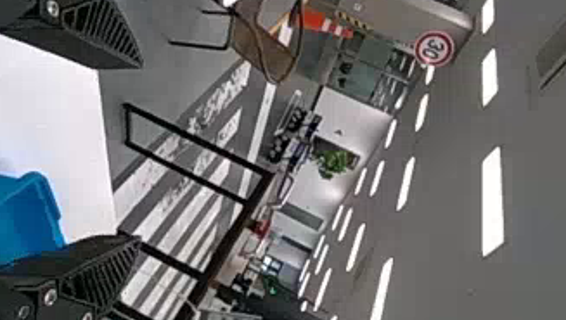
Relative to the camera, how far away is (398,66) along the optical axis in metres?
10.598

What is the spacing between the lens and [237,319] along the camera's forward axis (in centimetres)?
151.9

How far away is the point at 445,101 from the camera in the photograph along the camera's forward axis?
6706mm

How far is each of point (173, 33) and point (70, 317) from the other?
2.372 meters

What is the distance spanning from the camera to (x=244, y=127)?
5155 millimetres

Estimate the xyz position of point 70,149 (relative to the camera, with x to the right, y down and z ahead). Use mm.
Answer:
(-354, -17, 608)

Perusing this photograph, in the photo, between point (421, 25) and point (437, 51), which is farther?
point (421, 25)

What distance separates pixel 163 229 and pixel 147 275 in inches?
28.68

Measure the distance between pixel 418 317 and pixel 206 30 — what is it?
11.556 ft

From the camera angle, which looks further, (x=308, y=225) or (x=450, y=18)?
(x=308, y=225)

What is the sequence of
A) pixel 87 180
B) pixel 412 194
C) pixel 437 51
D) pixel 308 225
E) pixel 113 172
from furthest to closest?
pixel 308 225
pixel 412 194
pixel 437 51
pixel 113 172
pixel 87 180

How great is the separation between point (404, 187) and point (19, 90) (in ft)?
22.088

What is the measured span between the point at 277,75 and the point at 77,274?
2.137 m

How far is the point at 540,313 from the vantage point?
2409 millimetres

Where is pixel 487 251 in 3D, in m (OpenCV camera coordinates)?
(1.751, 0.789, 3.274)

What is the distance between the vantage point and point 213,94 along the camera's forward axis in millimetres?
3433

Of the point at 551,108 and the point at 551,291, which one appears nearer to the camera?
the point at 551,291

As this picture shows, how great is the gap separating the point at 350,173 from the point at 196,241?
5.745 meters

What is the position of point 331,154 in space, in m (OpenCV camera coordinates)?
(1.283, -0.142, 10.073)

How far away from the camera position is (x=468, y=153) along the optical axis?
465.4cm

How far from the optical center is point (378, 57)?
10554 millimetres

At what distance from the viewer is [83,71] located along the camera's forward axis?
1.820 ft

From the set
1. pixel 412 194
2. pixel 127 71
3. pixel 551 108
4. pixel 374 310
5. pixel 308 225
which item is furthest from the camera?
pixel 308 225
